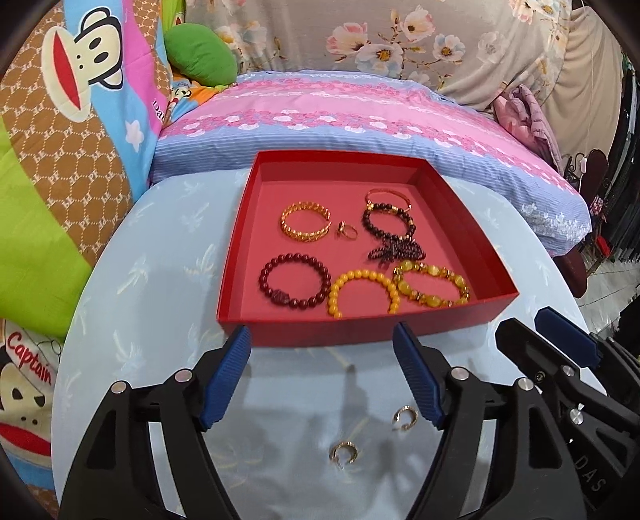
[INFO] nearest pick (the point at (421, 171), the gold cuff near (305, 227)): gold cuff near (305, 227)
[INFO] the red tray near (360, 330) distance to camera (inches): 6.4
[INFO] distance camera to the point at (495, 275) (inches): 7.5
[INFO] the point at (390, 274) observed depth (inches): 9.2
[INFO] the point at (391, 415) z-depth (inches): 5.8
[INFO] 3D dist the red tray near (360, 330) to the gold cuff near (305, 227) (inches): 5.7
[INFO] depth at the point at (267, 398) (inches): 6.0
